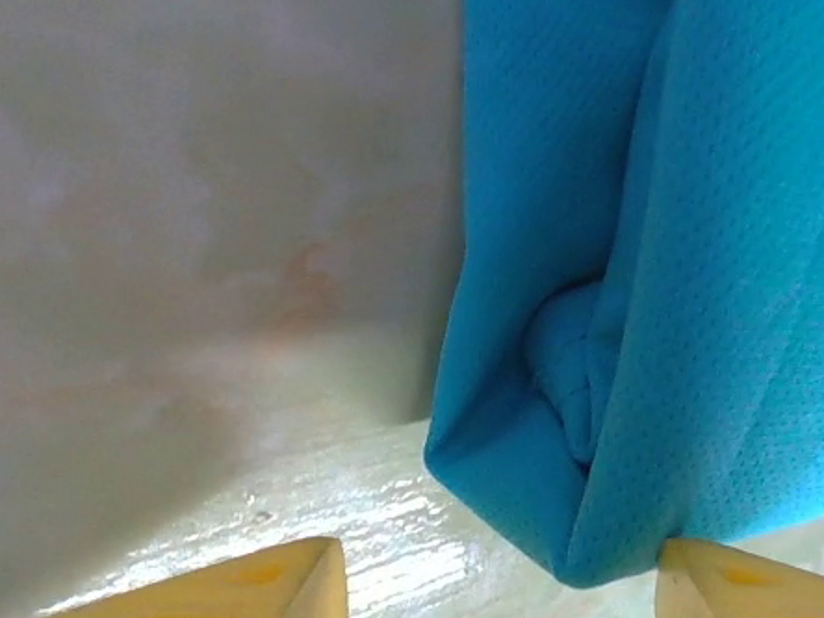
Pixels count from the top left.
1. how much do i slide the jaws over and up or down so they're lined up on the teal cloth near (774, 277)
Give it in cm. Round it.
right 3 centimetres, then up 3 centimetres
